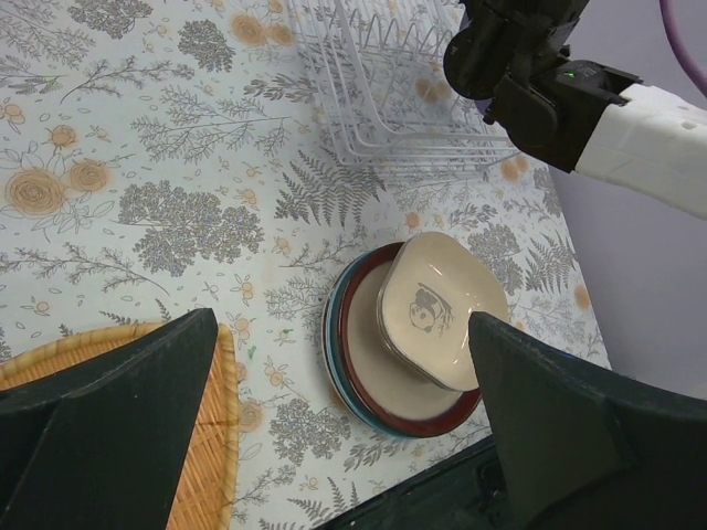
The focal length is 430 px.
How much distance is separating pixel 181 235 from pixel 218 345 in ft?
0.367

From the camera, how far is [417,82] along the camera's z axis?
614 mm

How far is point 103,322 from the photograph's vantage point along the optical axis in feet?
1.136

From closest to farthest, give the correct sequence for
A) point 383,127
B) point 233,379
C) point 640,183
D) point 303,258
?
point 640,183
point 233,379
point 383,127
point 303,258

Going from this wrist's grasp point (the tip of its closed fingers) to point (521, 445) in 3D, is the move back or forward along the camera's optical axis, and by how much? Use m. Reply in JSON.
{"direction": "back", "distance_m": 0.043}

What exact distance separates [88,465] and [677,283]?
77.9cm

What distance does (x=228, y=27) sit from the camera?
0.473 meters

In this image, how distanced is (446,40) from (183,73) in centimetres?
43.3

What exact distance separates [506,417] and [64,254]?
1.166 ft

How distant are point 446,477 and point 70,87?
0.540 metres

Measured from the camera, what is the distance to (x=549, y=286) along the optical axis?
661 millimetres

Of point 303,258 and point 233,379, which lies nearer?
point 233,379

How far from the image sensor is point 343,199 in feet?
1.634

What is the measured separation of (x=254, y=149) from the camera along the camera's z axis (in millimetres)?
454

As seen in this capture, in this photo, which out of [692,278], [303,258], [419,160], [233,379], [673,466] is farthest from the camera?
[692,278]

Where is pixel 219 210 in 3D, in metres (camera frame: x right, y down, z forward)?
(-0.121, -0.057, 0.418)

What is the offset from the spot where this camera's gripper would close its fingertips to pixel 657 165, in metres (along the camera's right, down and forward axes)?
(0.207, -0.086, 0.132)

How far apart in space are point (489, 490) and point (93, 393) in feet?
1.753

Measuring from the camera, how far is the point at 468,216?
601mm

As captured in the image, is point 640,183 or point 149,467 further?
point 640,183

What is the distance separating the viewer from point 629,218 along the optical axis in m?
0.680

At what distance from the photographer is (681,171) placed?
0.904ft

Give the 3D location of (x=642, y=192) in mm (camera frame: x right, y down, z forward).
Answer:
(206, -53, 296)

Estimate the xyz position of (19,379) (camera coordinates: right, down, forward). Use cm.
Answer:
(-22.4, 7.6, 29.4)

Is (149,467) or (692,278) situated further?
(692,278)

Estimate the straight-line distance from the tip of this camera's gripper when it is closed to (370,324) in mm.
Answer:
293

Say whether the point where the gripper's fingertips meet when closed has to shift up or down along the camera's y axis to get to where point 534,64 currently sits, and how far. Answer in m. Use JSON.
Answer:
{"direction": "up", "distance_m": 0.166}
